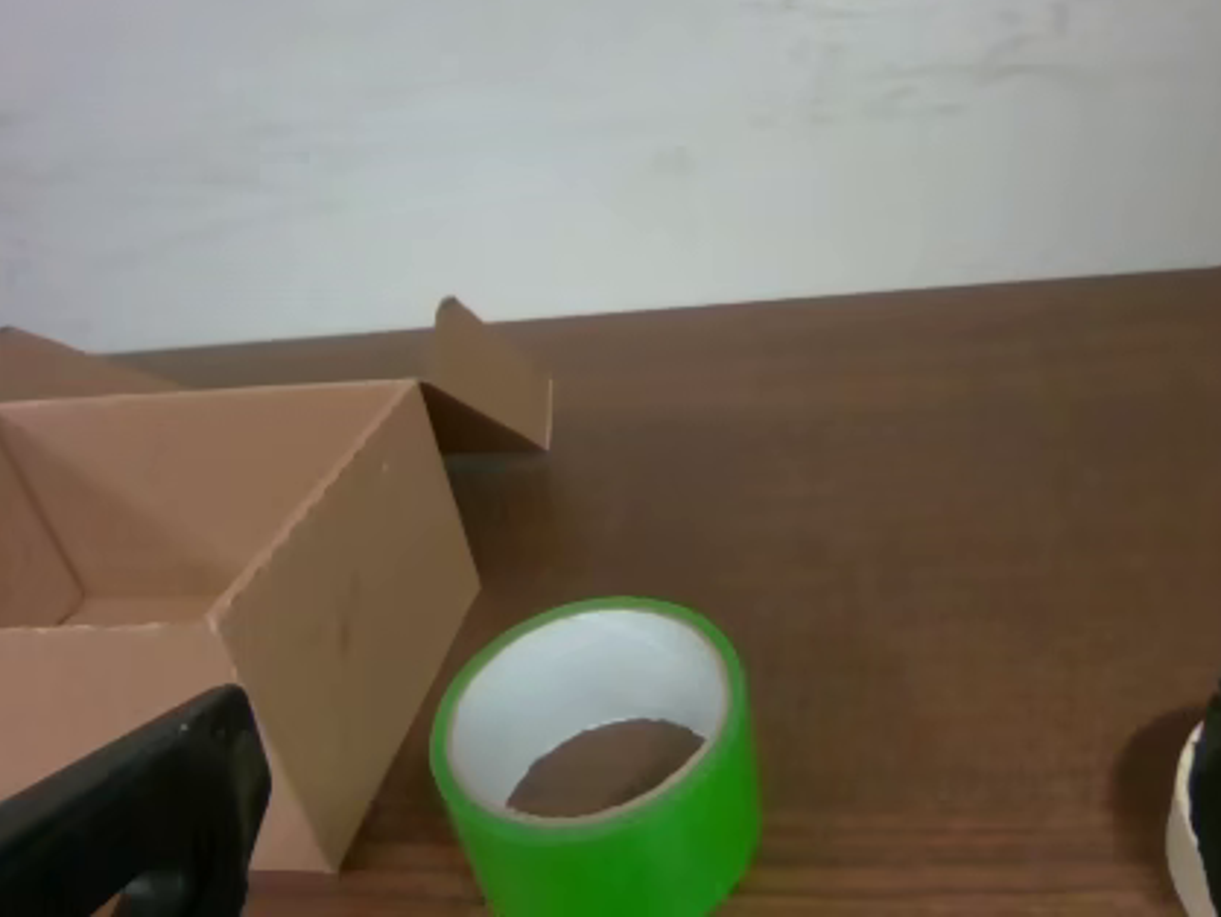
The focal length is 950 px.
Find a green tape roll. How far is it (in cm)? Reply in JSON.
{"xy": [611, 658], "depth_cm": 30.6}
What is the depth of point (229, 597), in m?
0.24
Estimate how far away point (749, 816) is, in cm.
26.8
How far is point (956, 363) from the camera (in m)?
0.52
